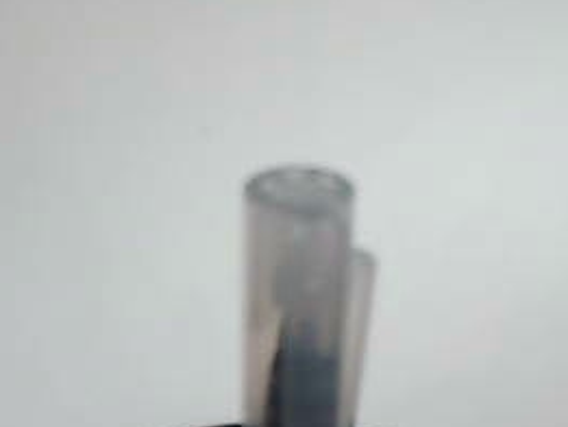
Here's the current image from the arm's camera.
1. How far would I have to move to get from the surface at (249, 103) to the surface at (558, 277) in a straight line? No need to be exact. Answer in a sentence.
The estimated distance from the surface at (558, 277) to the surface at (249, 103) is 106 millimetres.
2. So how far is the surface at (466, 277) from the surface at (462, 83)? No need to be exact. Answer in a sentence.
The distance of the surface at (466, 277) from the surface at (462, 83) is about 79 millimetres.
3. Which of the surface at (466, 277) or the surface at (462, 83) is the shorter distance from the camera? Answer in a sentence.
Of the surface at (466, 277) and the surface at (462, 83), the one in front from the camera's view is the surface at (466, 277).
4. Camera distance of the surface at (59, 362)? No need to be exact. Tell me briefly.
The surface at (59, 362) sits 239 millimetres from the camera.
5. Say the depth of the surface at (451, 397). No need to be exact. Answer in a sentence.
From the viewpoint of this photo, the surface at (451, 397) is 251 millimetres away.
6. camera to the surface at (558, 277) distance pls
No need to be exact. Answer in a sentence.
In camera coordinates, the surface at (558, 277) has a depth of 281 millimetres.
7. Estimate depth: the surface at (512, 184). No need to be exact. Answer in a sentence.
The range from the camera to the surface at (512, 184) is 301 millimetres.
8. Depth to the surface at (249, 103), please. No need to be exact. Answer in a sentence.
The camera is separated from the surface at (249, 103) by 301 millimetres.
